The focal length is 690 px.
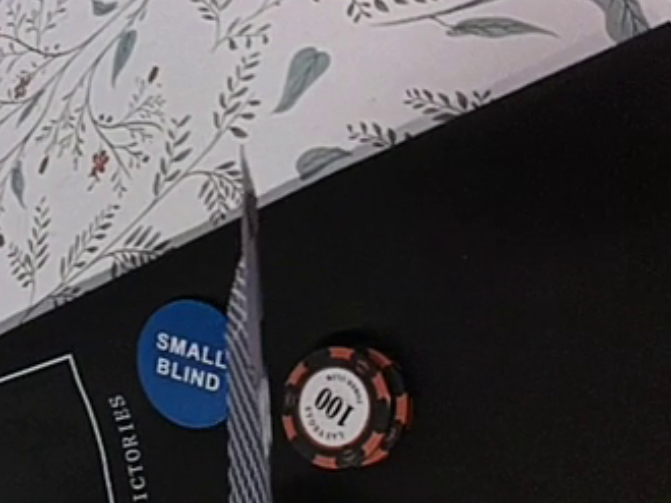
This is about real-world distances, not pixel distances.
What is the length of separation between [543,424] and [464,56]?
12.8 cm

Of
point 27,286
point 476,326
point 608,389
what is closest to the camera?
point 608,389

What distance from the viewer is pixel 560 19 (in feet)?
0.732

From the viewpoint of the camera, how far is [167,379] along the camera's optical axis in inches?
10.05

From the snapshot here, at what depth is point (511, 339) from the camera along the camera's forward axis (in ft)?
0.671

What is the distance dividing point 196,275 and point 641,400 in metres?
0.163

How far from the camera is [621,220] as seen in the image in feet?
0.628

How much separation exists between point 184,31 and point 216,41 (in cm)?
2.5

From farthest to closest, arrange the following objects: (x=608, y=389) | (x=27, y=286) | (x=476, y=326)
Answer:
1. (x=27, y=286)
2. (x=476, y=326)
3. (x=608, y=389)

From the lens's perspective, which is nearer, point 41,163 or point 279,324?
point 279,324

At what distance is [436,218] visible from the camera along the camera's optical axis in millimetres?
220

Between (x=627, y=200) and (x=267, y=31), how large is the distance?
0.170 meters

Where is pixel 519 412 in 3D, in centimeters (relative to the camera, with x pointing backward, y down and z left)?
(-19.9, 4.8, -5.5)

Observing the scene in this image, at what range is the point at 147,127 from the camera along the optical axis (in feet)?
1.024

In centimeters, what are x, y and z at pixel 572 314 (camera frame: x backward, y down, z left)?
(-19.7, 1.9, -7.0)

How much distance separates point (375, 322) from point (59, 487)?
16.7 cm

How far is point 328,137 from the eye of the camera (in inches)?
10.24

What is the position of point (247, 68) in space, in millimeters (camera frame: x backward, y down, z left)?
(-288, -78, 37)

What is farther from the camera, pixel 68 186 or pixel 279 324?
pixel 68 186

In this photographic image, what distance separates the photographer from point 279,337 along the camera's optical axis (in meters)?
0.242

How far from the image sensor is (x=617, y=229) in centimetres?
19.2

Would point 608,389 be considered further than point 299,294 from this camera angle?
No

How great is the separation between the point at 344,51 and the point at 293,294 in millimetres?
98
